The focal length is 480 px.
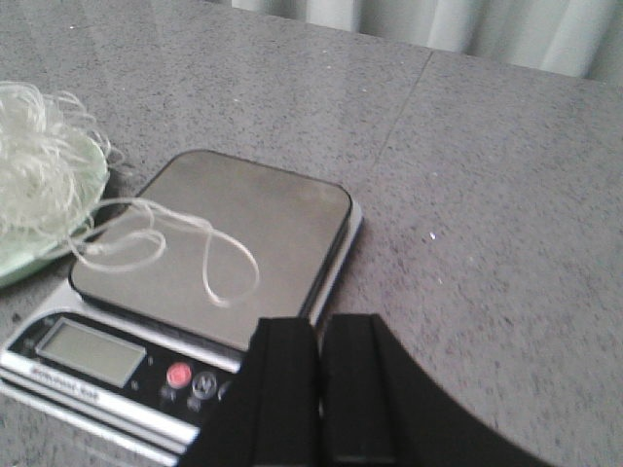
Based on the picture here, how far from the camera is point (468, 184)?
1.320 ft

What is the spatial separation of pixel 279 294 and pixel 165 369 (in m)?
0.071

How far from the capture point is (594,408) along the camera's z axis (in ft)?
0.880

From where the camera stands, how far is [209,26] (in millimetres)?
598

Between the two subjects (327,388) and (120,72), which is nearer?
(327,388)

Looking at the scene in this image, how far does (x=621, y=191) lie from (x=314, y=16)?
0.409 meters

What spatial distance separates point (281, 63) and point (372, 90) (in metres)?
0.111

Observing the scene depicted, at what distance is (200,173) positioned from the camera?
34.0cm

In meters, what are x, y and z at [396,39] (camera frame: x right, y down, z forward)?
(0.111, -0.229, 0.605)

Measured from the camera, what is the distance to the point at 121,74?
50.7 cm

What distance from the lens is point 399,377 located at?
8.2 centimetres

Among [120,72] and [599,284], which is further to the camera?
[120,72]

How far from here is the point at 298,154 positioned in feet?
1.391

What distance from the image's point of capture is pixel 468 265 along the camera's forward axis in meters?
0.339

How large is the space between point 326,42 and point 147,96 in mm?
229

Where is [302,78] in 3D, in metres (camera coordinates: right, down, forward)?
(-0.007, -0.156, 0.520)

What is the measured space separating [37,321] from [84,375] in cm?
4.7

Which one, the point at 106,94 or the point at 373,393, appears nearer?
the point at 373,393

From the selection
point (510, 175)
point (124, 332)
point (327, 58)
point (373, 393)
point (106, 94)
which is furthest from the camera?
point (327, 58)

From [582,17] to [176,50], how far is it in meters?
0.441

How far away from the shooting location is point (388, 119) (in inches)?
18.48

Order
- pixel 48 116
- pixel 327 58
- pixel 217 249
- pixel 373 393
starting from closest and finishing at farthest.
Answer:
pixel 373 393, pixel 217 249, pixel 48 116, pixel 327 58

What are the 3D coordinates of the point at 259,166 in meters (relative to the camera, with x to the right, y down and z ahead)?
(-0.036, -0.040, 0.348)
